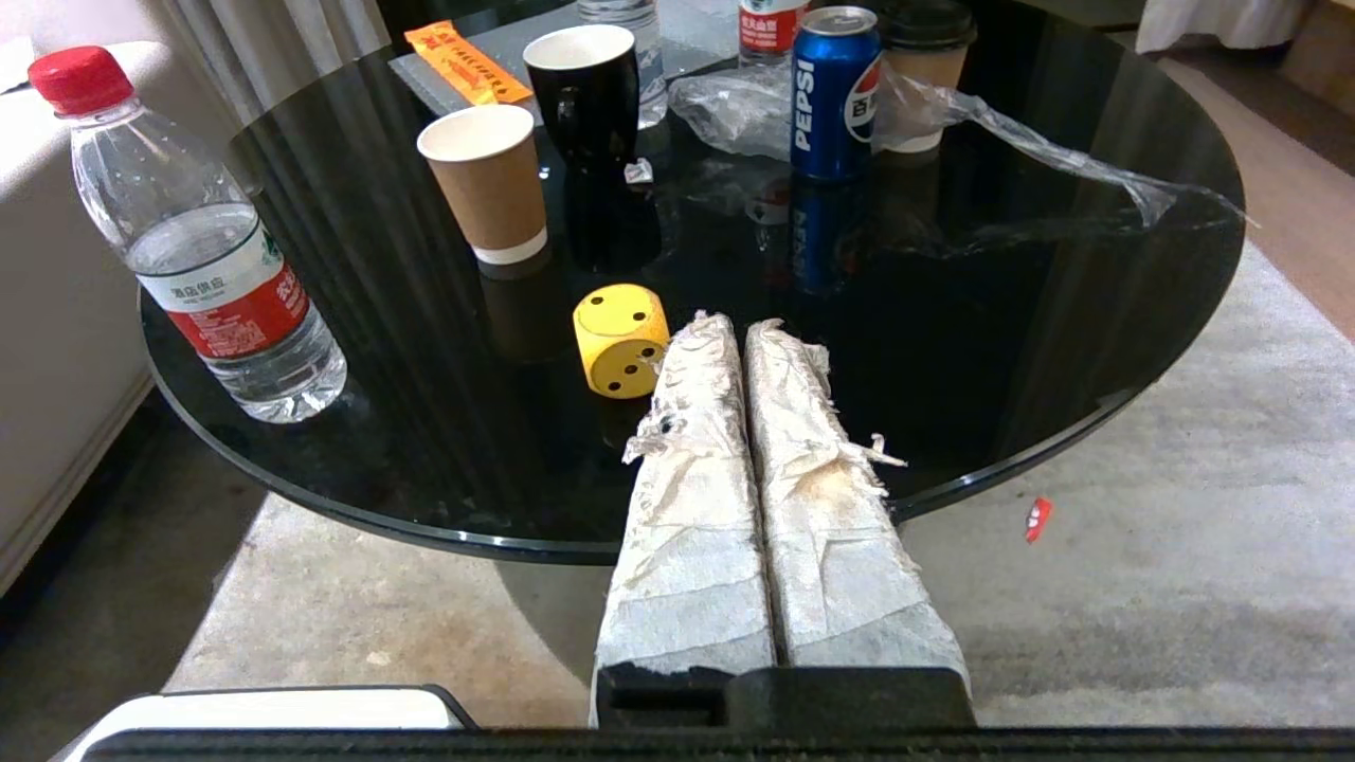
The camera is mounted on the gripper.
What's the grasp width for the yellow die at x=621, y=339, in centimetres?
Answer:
5.1 cm
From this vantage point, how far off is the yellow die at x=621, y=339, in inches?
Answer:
14.5 in
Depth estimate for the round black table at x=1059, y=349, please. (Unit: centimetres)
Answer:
40.4 cm
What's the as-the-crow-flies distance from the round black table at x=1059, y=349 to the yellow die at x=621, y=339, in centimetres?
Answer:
26.1 cm
